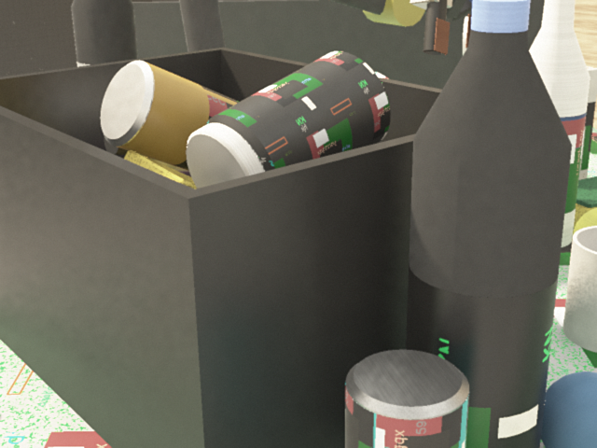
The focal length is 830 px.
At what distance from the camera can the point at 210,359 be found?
45.9 cm

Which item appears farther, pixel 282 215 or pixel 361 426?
pixel 282 215

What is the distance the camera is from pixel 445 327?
473 mm

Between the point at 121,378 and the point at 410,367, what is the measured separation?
20.2cm

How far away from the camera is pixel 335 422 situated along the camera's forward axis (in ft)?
1.785

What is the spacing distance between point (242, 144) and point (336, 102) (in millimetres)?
81

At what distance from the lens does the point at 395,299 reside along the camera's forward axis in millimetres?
550

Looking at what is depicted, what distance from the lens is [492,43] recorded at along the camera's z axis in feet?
1.433

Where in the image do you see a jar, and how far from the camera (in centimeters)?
[293, 121], 55.5 centimeters

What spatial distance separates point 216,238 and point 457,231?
131 millimetres

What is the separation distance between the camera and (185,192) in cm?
43.0

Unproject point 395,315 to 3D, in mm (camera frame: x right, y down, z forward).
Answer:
(66, 62, 555)

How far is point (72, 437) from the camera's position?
60.2 centimetres

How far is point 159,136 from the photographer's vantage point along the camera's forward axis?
602 millimetres

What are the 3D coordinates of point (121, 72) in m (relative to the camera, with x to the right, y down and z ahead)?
(-0.132, -0.113, 0.618)

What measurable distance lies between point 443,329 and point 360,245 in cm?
7.6

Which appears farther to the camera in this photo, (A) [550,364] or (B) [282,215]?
(A) [550,364]

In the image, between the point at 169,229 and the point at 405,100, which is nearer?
the point at 169,229
